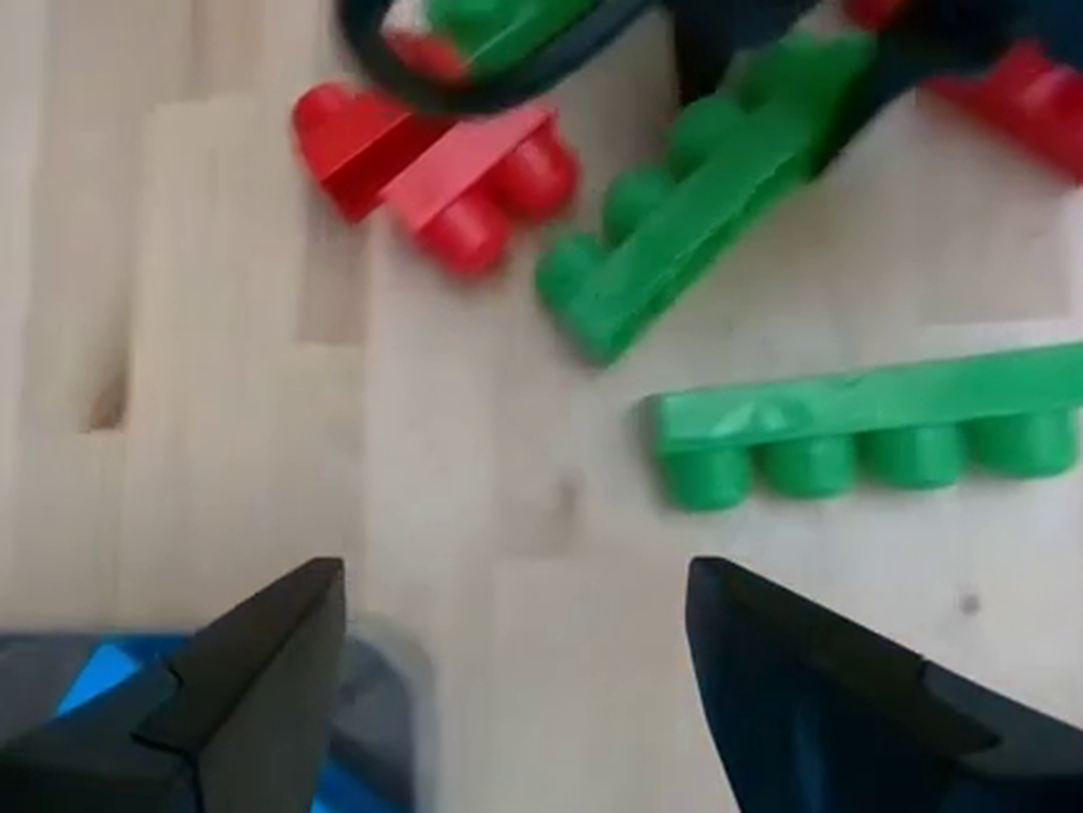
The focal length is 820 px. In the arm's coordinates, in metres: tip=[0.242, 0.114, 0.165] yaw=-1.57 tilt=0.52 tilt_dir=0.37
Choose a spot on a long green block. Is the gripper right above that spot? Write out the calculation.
Long green block: pixel (503, 38)
Spot straight below the gripper: (578, 564)
Gap right in the image ≈ -0.020 m
Gap up in the image ≈ 0.176 m
Image right, in the arm's axes = (cos(yaw), sin(yaw)) = (cos(-1.57), sin(-1.57)) = (0.001, -1.000)
Image up, in the arm's axes = (-sin(yaw), cos(yaw)) = (1.000, 0.001)
Move = gap right × image right + gap up × image up = -0.020 × (0.001, -1.000) + 0.176 × (1.000, 0.001) = (0.176, 0.020) m
Target = tip + move = (0.242, 0.114) + (0.176, 0.020) = (0.418, 0.134) m
Distance to move = √(0.176² + 0.020²) = 0.177 m
Lined up (within 0.02 m)? 0.177 ≥ 0.02, so no
